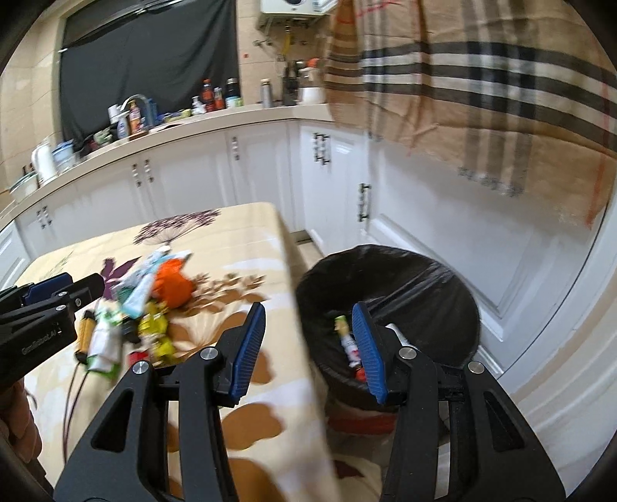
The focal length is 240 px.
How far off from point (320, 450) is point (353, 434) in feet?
1.79

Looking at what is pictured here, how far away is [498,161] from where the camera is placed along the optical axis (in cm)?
22.2

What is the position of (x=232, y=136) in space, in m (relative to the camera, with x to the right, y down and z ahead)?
(-0.359, -0.519, 0.971)

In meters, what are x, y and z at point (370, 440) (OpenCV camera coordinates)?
(0.171, 0.543, 0.495)

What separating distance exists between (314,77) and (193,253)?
1.23 metres

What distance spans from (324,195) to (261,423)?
91.2cm

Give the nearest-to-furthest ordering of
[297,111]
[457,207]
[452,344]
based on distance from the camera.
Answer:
[452,344] → [457,207] → [297,111]

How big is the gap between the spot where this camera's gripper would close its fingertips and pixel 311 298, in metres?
0.24

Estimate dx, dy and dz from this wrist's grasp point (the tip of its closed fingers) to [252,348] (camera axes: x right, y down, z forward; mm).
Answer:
(-25, 4, -40)

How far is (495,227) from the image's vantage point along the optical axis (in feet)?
0.97

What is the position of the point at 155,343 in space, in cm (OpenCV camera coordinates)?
(-12.9, 7.8, 15.6)

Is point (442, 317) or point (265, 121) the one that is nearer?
point (442, 317)

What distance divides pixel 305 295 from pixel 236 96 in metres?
1.55

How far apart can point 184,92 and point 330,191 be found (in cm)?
128.1

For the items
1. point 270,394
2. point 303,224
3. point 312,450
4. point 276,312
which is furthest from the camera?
point 303,224

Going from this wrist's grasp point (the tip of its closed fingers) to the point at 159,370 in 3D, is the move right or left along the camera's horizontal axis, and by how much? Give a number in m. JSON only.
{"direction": "left", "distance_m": 0.058}

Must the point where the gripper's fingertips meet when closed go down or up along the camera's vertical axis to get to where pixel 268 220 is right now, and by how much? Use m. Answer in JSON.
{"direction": "up", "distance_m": 0.080}

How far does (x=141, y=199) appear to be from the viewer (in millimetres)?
943

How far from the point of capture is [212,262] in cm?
27.9

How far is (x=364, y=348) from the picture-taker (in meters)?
0.09

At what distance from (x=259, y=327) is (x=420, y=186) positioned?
45.9 cm

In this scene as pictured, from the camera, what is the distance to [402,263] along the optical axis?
40.3cm

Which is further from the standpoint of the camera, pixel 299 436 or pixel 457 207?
pixel 457 207

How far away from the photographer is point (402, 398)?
62 millimetres

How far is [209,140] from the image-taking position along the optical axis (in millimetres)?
939

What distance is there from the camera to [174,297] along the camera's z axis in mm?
203

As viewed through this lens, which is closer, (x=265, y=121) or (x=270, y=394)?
(x=270, y=394)
